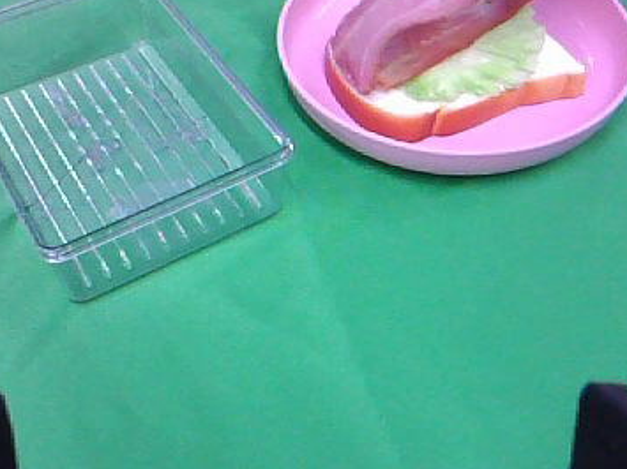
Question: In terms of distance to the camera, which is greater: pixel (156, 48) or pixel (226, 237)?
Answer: pixel (156, 48)

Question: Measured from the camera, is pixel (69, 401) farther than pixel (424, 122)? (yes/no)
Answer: no

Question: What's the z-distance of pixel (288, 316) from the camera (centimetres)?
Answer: 42.6 cm

